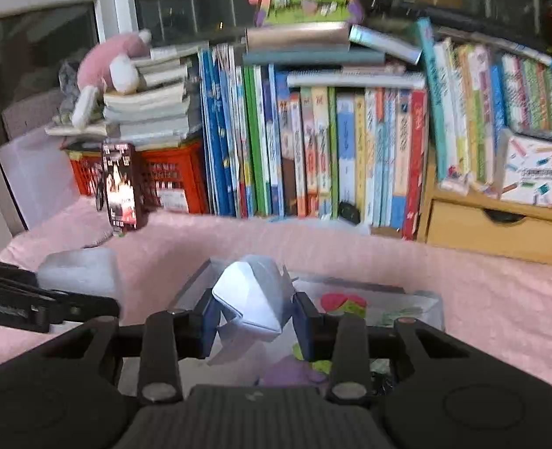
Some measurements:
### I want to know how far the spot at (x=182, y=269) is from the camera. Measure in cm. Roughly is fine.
That's 45 centimeters.

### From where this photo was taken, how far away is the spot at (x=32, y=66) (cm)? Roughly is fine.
I'd estimate 52 centimeters.

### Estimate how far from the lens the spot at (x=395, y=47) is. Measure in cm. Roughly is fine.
It's 37 centimeters away.

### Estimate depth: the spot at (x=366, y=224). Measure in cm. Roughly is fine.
54 centimeters, roughly.

